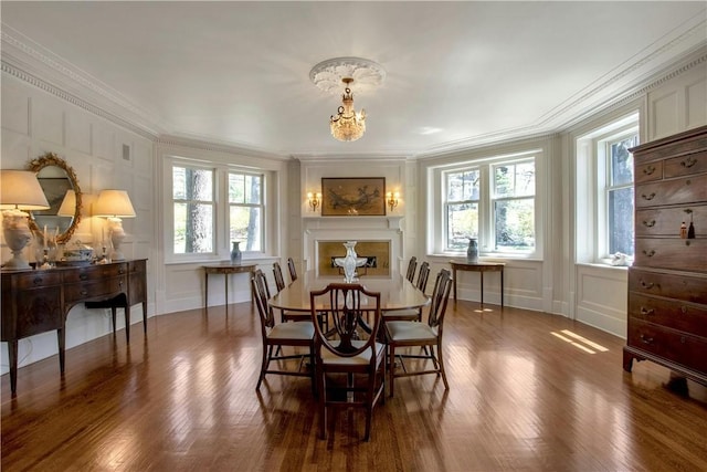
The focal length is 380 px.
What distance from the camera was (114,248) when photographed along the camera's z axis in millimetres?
4223

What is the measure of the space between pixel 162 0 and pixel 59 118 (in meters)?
2.13

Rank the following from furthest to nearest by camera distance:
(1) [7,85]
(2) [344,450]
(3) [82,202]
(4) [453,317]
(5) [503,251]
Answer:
(5) [503,251], (4) [453,317], (3) [82,202], (1) [7,85], (2) [344,450]

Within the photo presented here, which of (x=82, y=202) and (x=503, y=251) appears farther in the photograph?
(x=503, y=251)

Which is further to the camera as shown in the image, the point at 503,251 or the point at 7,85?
the point at 503,251

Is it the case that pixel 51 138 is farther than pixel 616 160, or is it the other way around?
pixel 616 160

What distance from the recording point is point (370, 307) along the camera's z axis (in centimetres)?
245

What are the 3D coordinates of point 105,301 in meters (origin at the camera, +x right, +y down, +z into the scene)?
(-2.74, 0.72, 4.16)

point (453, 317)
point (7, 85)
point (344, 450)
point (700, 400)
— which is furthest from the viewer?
point (453, 317)

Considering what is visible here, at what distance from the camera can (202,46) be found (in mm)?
3023

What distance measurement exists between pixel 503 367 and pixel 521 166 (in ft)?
12.5

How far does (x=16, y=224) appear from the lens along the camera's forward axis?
9.61ft

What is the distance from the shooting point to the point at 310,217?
6.80 metres

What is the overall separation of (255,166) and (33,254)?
3733 millimetres

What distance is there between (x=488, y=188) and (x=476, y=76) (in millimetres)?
3003

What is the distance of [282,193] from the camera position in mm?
6941

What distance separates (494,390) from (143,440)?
2327 millimetres

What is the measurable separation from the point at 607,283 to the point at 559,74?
8.21 ft

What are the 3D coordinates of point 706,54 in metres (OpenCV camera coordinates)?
(2.85, -1.46, 3.04)

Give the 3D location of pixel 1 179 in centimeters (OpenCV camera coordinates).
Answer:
(-270, -43, 289)

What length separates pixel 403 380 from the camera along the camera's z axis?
9.89 feet

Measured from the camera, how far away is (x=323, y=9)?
2549 mm

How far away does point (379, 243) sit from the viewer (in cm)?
695
